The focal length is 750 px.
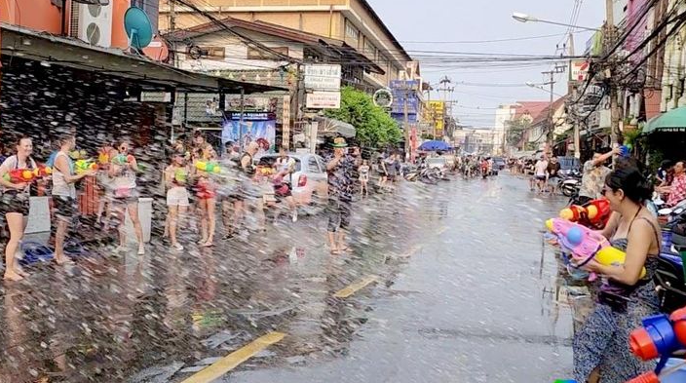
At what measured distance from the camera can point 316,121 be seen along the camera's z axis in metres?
34.3

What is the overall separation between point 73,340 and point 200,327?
1038 mm

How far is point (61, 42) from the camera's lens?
1071cm

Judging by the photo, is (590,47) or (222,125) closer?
(222,125)

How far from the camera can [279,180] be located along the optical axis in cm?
1562

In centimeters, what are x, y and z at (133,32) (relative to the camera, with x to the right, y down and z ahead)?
(-457, -347, 1643)

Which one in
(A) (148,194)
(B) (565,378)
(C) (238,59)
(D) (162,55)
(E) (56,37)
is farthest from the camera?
(C) (238,59)

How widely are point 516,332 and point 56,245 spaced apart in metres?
6.13

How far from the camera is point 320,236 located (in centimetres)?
1369

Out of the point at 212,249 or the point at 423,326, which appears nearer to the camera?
the point at 423,326

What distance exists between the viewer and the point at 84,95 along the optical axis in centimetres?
1669

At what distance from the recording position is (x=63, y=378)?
16.5 ft

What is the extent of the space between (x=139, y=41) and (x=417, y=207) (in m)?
9.39

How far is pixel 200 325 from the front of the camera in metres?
6.54

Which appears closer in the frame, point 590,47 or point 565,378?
point 565,378

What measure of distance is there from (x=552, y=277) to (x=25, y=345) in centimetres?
663

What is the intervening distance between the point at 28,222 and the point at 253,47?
1114 inches

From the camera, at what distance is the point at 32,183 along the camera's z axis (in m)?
9.26

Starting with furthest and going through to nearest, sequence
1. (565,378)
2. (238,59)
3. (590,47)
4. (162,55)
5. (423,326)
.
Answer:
(590,47) > (238,59) > (162,55) > (423,326) > (565,378)

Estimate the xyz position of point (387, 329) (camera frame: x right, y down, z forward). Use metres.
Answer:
(0.39, 1.21, 6.57)

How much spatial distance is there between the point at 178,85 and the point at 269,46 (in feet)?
72.2

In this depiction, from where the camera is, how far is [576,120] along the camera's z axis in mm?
47810

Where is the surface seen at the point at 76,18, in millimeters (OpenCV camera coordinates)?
(-5679, -3696, 16018)
